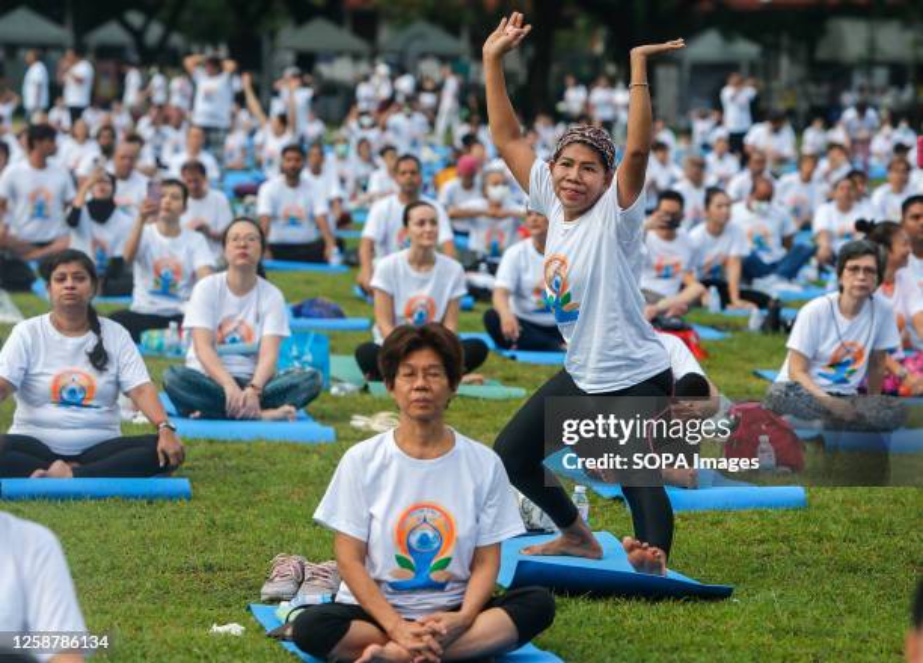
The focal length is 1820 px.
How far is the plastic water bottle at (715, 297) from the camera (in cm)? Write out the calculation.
Opposite edges: (712, 285), (715, 312)
Physical span ~ 24.8 cm
Apparent span = sqrt((715 - 712)**2 + (312 - 285)**2) = 27 px
Distance = focal length * physical span / apparent span = 1820 * 24.8 / 27 = 1671.7 cm
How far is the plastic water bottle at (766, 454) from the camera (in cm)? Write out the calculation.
Opposite edges: (763, 434), (768, 470)
Physical span ~ 17.8 cm
Apparent span = sqrt((768 - 763)**2 + (470 - 434)**2) = 36 px
Distance = focal length * physical span / apparent span = 1820 * 17.8 / 36 = 899.9 cm
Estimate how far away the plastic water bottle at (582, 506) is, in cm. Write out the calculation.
Opposite edges: (579, 484), (585, 523)
Physical span ~ 17.3 cm
Apparent span = sqrt((585 - 579)**2 + (523 - 484)**2) = 39 px
Distance = focal length * physical span / apparent span = 1820 * 17.3 / 39 = 807.3 cm
